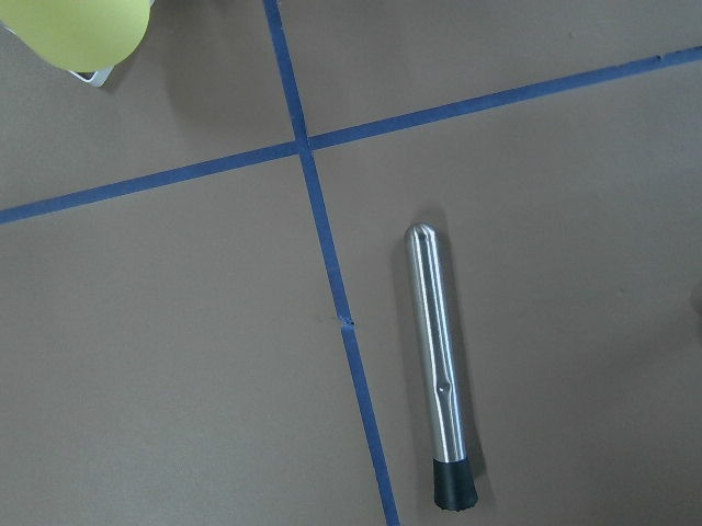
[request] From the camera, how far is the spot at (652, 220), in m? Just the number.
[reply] 0.378
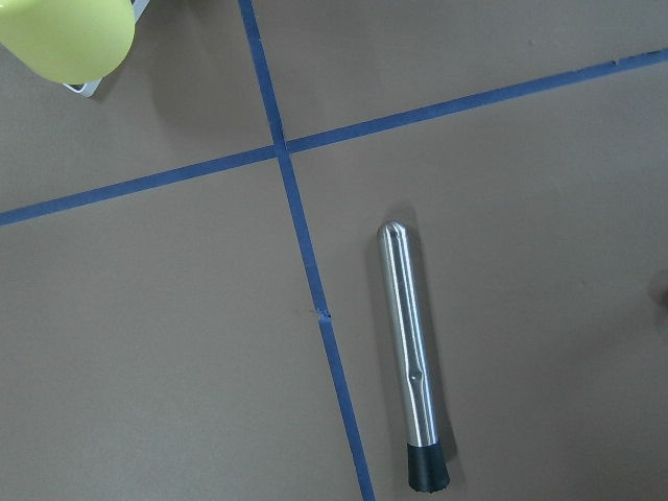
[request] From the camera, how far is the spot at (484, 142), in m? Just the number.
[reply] 0.378
